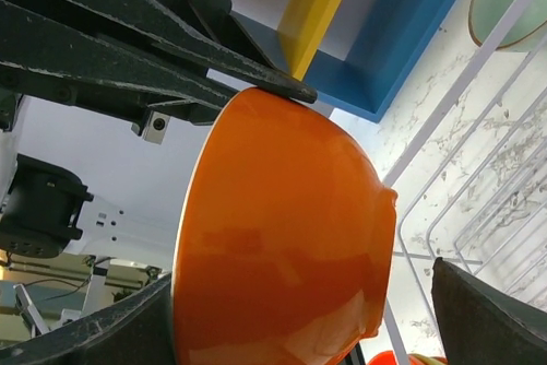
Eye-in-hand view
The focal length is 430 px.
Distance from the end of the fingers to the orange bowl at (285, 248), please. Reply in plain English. About 3.5cm.
